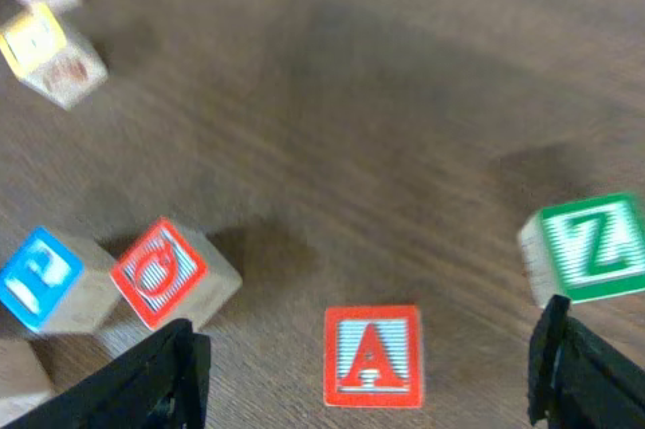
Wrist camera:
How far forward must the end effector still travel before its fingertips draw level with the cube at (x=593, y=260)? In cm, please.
4.1 cm

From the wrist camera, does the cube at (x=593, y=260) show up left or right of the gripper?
right

